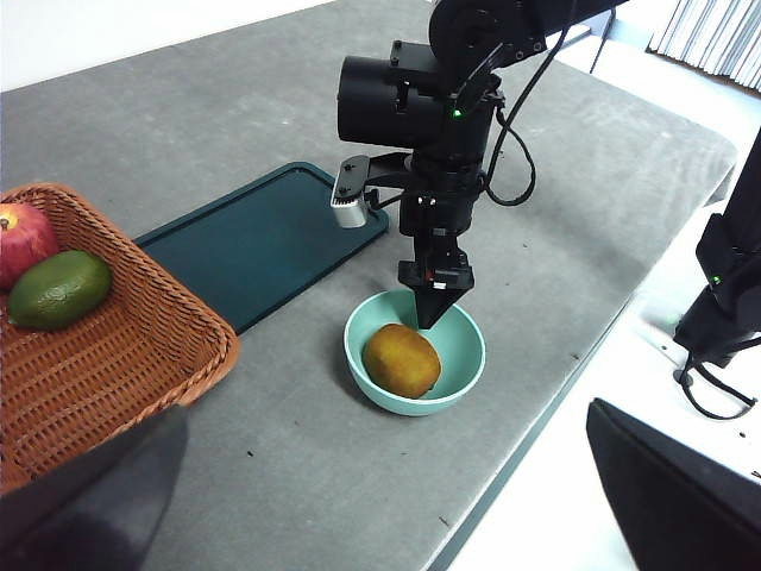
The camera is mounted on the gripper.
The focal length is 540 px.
### Camera directions only: what left/right, up/down and forward/back move takes the fruit located at (400, 359) to the bowl located at (456, 338)? Measure in centimetres. A rough figure will do.
Right by 5 cm, up by 2 cm, forward by 3 cm

### Taking the bowl located at (456, 338) as the fixed target, in which direction, right or left, must the basket located at (151, 350) travel within the frame?
Right

